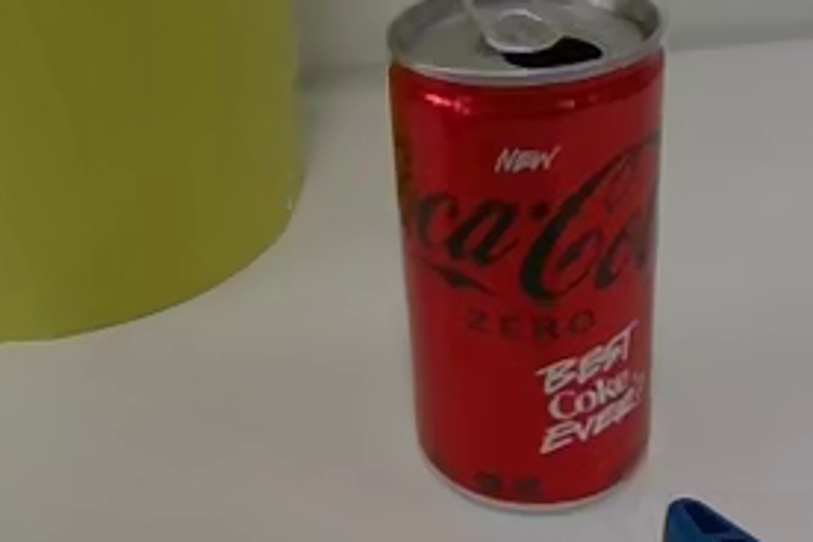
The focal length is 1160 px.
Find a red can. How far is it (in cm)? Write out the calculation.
Pixel: (528, 245)
Endpoints: (405, 249), (655, 237)
Span in pixels = √((655 − 405)² + (249 − 237)²) = 250 px
Real span ≈ 4.9 cm
Depth = focal length × real span / span in pixels = 1160 × 4.9 / 250 = 22.7 cm
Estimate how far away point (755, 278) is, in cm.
32.1
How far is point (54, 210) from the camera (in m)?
0.32
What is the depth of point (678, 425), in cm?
27.1
